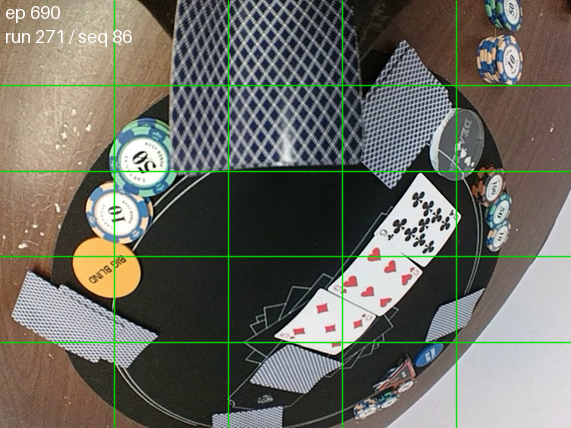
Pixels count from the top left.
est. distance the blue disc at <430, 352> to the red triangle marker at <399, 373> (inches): 2.2
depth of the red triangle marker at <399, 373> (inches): 12.9
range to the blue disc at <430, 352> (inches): 13.6
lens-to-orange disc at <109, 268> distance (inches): 6.9
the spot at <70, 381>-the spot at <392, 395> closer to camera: spot at <70, 381>
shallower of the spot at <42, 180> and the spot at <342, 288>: spot at <42, 180>
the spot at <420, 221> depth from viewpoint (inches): 9.3
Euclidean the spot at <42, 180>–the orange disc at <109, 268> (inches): 2.8
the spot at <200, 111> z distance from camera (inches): 2.5
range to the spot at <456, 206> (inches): 9.6
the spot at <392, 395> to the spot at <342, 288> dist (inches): 10.8
